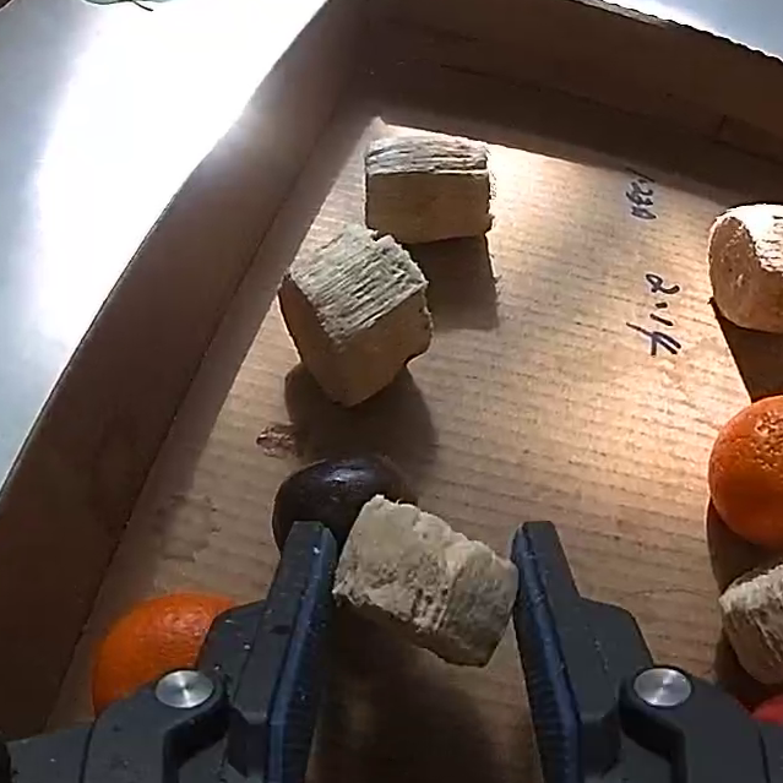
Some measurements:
Query: Which direction should a lid resting on the orange seen at [778, 469] be shifted in the image to cover the beige crumbly block seen at [355, 292] instead, left or right?
Result: left
Query: If a zoomed-in crop is centered on the beige crumbly block seen at [355, 292] and I want it on the orange seen at [778, 469] instead, which way do I slide the crop, right or left?
Result: right
